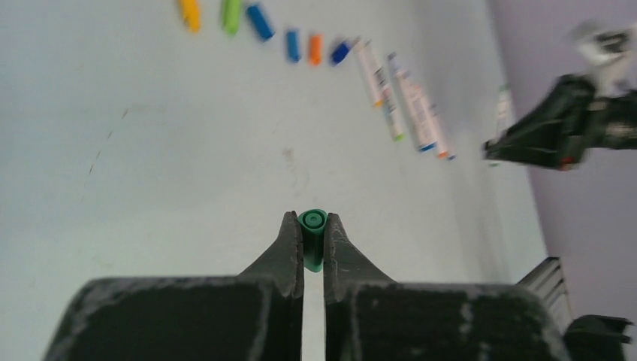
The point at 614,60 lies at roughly 13 inches from the camera.
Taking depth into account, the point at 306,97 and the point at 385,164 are 5 inches apart.
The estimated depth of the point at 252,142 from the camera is 11 inches.
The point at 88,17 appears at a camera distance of 9 inches.
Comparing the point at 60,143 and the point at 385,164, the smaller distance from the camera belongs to the point at 60,143.
